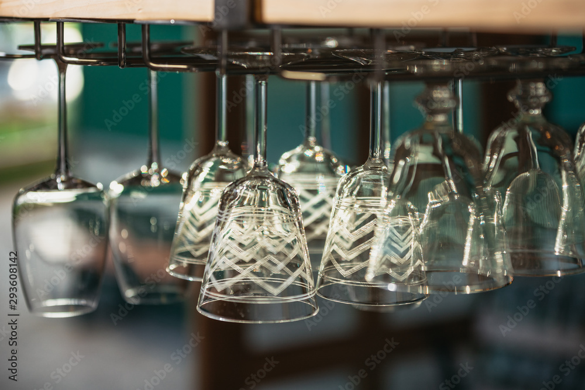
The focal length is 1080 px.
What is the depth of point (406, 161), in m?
0.78
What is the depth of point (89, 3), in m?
0.74
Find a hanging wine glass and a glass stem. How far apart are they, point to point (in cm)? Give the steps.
Hanging wine glass: pixel (61, 235), depth ≈ 85.9 cm
Glass stem: pixel (62, 126), depth ≈ 82.8 cm
Offset in the image plane ≈ 8.5 cm
Depth offset = 85.9 − 82.8 = 3.1 cm
Distance = √(offset in the image plane² + depth offset²) = √(8.5² + 3.1²) = 9.0 cm
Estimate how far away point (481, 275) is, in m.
0.77
